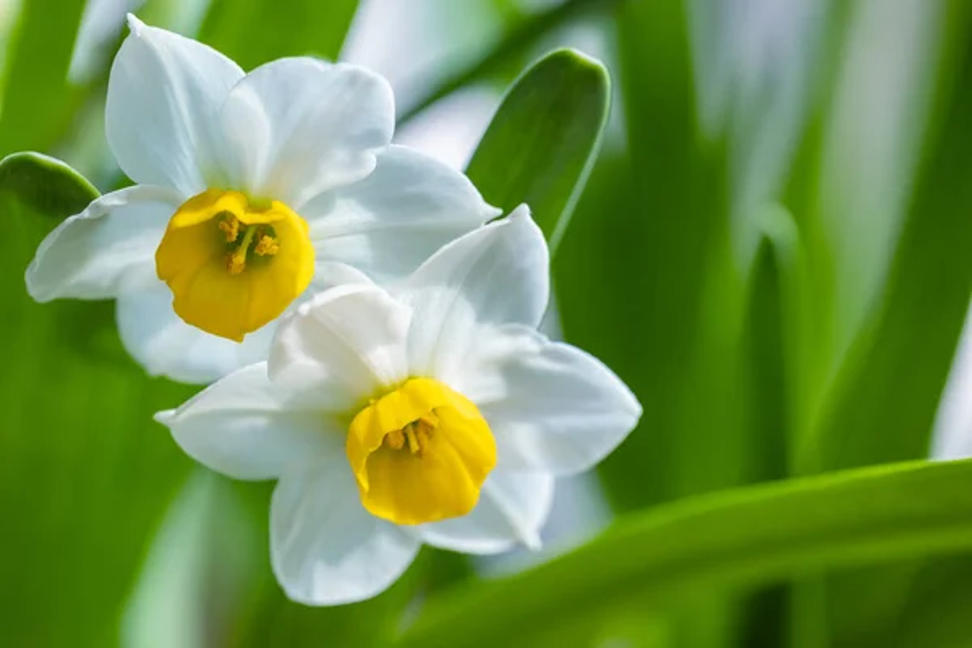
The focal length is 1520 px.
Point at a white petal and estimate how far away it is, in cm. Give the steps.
Pixel: (396, 214)
Opposite edges: (311, 238), (477, 191)
Size in pixels = sqrt((477 - 311)^2 + (238 - 191)^2) = 173 px
Real size: about 1.4 cm
Depth = focal length * real size / size in pixels = 1520 * 1.4 / 173 = 12.3 cm
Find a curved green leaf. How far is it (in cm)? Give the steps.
Pixel: (545, 140)
Opposite edges: (507, 211), (579, 52)
Size in pixels = sqrt((579 - 507)^2 + (211 - 52)^2) = 175 px
Real size: about 1.5 cm
Depth = focal length * real size / size in pixels = 1520 * 1.5 / 175 = 13.0 cm
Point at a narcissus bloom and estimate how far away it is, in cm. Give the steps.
Pixel: (410, 418)
Opposite edges: (225, 473), (572, 347)
Size in pixels = sqrt((572 - 225)^2 + (473 - 347)^2) = 369 px
Real size: about 3.0 cm
Depth = focal length * real size / size in pixels = 1520 * 3.0 / 369 = 12.4 cm
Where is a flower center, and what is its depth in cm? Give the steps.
Pixel: (234, 261)
Opposite edges: (156, 271), (313, 251)
Size in pixels = sqrt((313 - 156)^2 + (271 - 251)^2) = 158 px
Real size: about 1.2 cm
Depth = focal length * real size / size in pixels = 1520 * 1.2 / 158 = 11.5 cm
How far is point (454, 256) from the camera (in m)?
0.119
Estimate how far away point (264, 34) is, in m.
0.150
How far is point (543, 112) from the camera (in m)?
0.132
